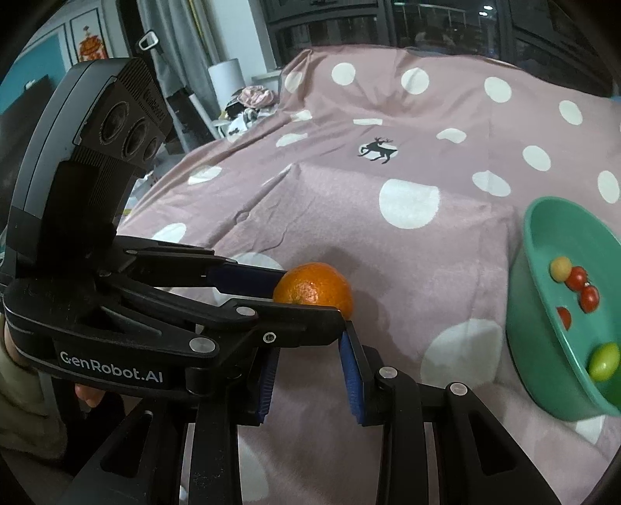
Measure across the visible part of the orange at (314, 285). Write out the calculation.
Physical span: about 3.9 cm
Edges: (282, 278), (352, 295)
Span in the image = sqrt((352 - 282)^2 + (295 - 278)^2) = 72 px
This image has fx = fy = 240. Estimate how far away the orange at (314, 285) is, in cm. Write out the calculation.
Depth = focal length * physical span / span in the image = 240 * 3.9 / 72 = 13.0 cm
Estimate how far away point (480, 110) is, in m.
0.337
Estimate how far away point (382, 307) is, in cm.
18.8
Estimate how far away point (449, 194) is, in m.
0.220
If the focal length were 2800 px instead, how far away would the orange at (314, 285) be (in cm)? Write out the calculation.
Depth = focal length * physical span / span in the image = 2800 * 3.9 / 72 = 151.7 cm
